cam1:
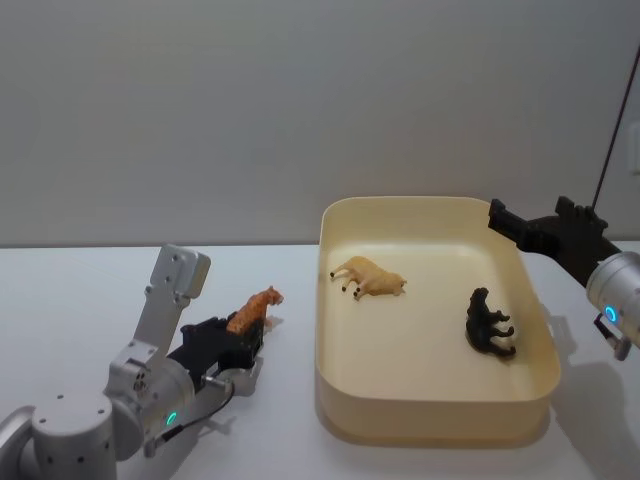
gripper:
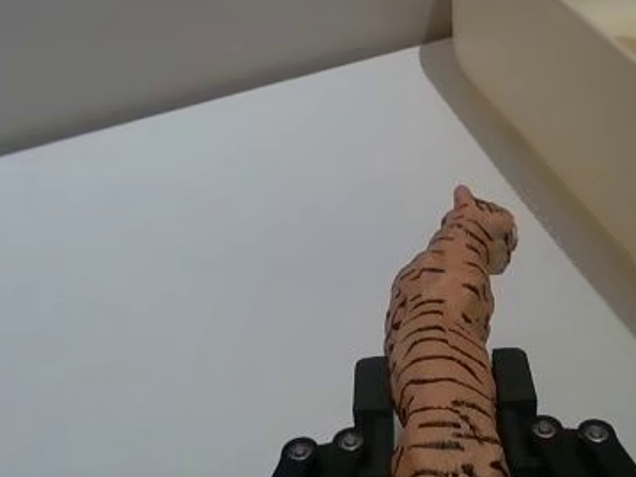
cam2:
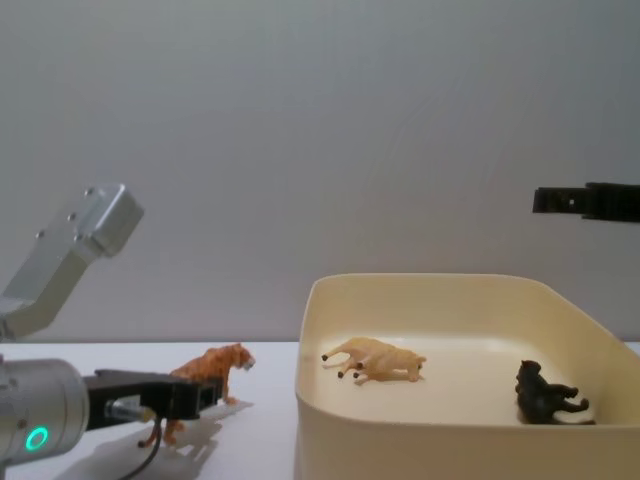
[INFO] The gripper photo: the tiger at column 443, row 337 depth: 15.7cm
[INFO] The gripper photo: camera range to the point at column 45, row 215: 25.3cm
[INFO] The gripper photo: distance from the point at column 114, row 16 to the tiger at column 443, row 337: 19.9cm
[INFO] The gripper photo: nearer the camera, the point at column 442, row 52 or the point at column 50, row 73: the point at column 50, row 73
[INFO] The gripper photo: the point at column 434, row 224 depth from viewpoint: 25.5cm
